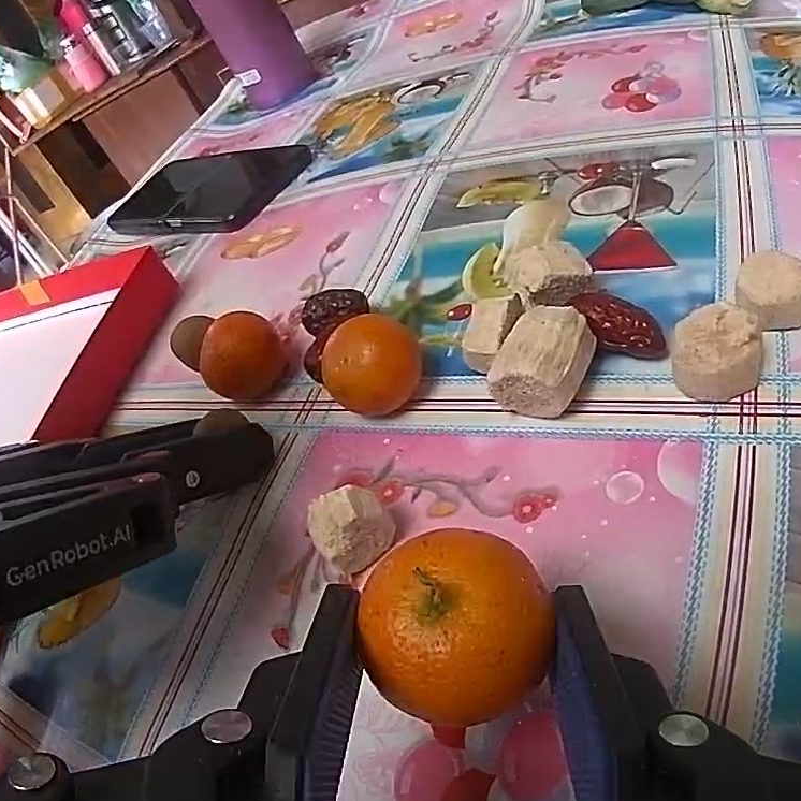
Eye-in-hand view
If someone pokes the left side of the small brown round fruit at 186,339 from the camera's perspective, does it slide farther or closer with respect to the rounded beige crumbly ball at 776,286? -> Closer.
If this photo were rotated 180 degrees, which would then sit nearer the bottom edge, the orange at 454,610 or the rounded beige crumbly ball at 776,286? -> The rounded beige crumbly ball.
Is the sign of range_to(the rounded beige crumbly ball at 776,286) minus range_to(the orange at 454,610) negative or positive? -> Positive.
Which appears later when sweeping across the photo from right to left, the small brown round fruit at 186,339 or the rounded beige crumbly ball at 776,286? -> The small brown round fruit.
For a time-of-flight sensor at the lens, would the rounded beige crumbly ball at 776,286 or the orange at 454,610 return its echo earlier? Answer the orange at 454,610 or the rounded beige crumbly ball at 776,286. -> The orange.
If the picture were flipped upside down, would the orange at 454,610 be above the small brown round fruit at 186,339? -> Yes.
